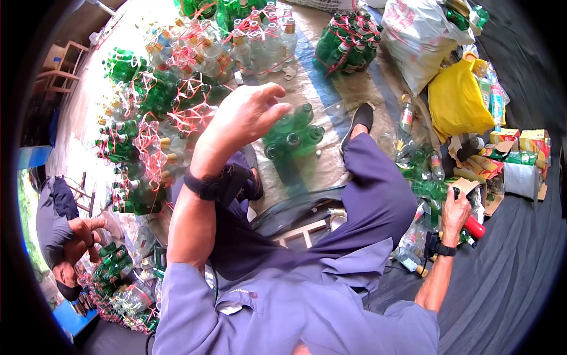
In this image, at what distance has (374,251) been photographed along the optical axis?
357 millimetres

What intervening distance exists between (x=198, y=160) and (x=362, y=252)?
36.9cm

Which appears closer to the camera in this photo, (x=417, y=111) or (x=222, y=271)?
(x=222, y=271)

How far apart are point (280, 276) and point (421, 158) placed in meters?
0.720

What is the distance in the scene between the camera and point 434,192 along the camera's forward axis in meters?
0.520

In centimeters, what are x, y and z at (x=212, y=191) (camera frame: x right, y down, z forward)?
(-11.4, 1.9, 23.0)

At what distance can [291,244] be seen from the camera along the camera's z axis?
2.607 feet

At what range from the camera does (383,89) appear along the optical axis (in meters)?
0.728

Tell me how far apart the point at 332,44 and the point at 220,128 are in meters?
0.589

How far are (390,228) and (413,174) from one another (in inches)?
20.49

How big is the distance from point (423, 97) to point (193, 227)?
1086 mm

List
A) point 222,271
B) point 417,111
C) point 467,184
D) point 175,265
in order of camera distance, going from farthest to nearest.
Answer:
point 417,111 → point 467,184 → point 222,271 → point 175,265

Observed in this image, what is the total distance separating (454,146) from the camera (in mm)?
766

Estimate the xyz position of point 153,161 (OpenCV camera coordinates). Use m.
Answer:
(-0.486, -0.055, 0.482)

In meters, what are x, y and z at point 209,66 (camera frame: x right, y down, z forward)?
(-0.331, -0.424, 0.543)

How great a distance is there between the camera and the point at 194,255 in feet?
0.796

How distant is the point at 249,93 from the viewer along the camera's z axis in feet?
0.708

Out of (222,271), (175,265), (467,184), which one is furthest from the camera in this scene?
(467,184)

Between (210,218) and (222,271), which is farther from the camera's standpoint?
(222,271)

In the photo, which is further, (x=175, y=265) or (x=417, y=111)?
(x=417, y=111)

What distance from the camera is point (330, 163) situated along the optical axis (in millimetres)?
772

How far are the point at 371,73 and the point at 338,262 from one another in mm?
819

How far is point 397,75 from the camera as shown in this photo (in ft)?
2.384
